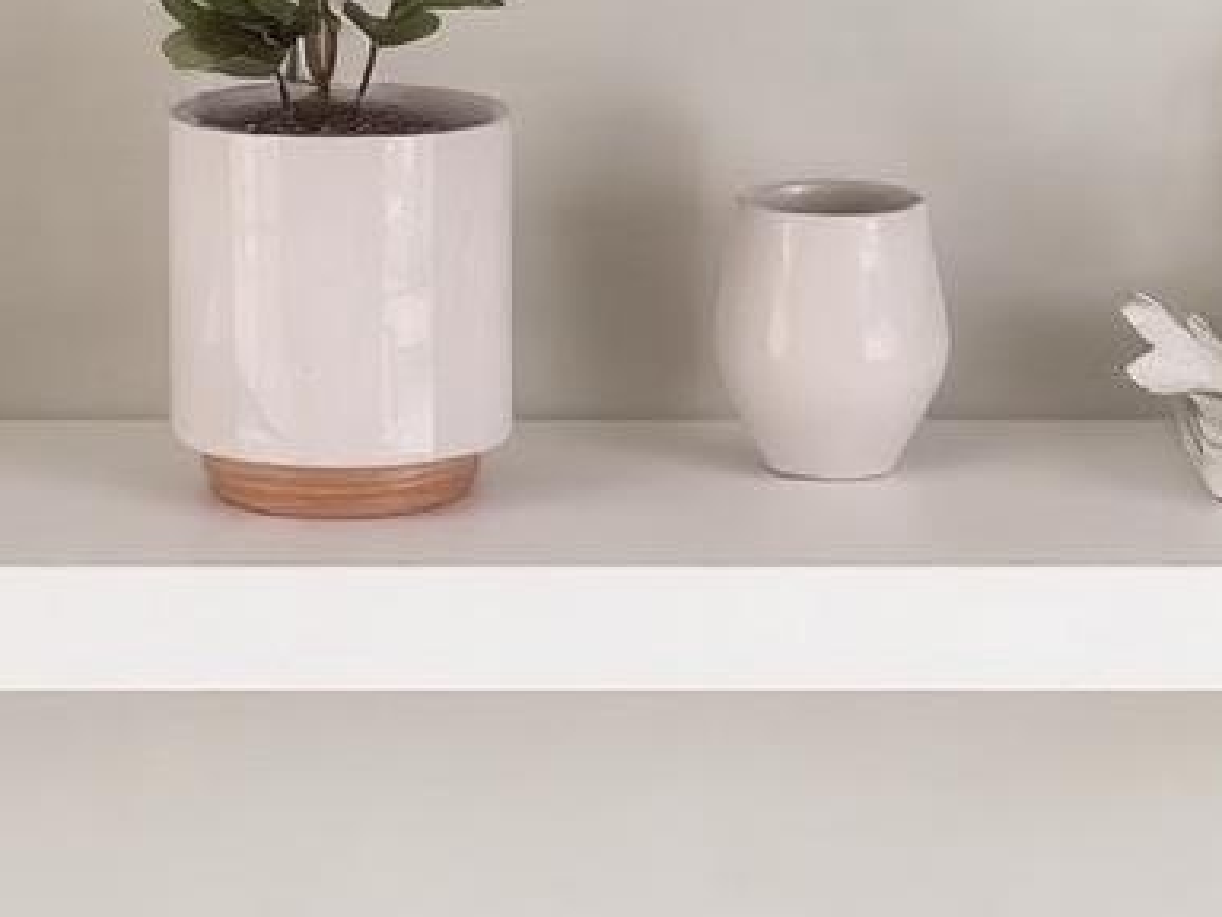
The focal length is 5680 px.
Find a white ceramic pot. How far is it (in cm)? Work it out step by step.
Position in the image: (342, 304)
Edge pixels: (338, 517), (383, 93)
Size in pixels = √((383 − 338)² + (517 − 93)²) = 426 px
True size ≈ 12.6 cm
Depth = focal length × true size ÷ size in pixels = 5680 × 12.6 ÷ 426 = 168.0 cm
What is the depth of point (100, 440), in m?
1.81
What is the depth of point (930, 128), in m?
1.83
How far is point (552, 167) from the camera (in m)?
1.84
